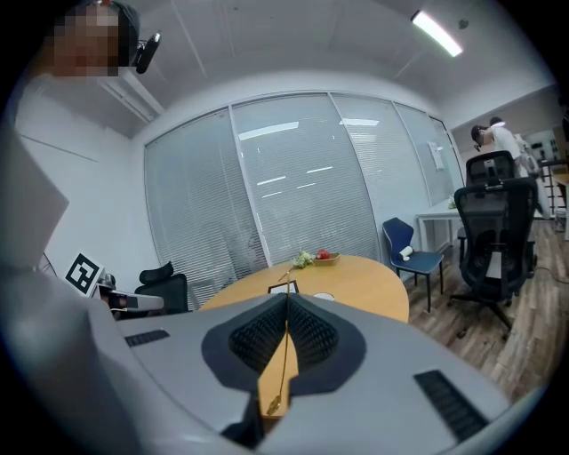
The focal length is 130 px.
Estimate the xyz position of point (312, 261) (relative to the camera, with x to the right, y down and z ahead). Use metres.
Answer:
(0.173, 0.226, 0.876)

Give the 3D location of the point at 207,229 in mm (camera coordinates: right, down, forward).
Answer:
(-691, 14, 1074)

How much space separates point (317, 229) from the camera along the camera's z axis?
3.743ft

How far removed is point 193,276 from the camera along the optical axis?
1074 millimetres

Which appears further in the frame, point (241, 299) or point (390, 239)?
point (390, 239)

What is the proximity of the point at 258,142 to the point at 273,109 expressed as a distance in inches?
16.77

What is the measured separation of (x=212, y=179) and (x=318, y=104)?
1343 millimetres

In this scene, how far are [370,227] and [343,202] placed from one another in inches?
14.68

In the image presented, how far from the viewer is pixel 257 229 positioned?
1.103 m

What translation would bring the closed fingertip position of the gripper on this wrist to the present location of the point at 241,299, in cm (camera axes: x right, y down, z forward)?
(-22.9, 32.2, 52.4)

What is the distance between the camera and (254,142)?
3.531ft

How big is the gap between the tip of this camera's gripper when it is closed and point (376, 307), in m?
0.412

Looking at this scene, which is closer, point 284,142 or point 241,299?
point 241,299

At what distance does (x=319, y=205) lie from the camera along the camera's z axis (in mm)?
1136

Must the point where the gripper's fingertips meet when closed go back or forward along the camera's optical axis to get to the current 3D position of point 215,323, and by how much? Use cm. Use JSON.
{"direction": "back", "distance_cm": 5.7}

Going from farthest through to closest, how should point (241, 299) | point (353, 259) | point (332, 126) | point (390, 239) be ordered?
point (332, 126)
point (390, 239)
point (353, 259)
point (241, 299)

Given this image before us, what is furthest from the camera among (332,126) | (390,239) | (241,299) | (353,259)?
(332,126)

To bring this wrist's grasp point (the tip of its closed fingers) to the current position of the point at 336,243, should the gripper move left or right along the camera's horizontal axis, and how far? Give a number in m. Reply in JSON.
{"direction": "right", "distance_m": 0.454}

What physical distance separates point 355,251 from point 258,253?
89.0cm

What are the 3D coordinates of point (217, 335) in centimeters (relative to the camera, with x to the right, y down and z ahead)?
(-2.8, 4.4, 4.2)

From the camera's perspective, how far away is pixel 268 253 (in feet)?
3.657

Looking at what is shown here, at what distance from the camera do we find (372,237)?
3.897 feet

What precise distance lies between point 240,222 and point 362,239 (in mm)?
1124

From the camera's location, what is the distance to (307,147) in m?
1.113

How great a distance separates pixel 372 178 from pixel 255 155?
3.731 ft

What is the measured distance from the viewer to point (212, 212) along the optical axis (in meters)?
1.074

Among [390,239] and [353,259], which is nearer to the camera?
[353,259]
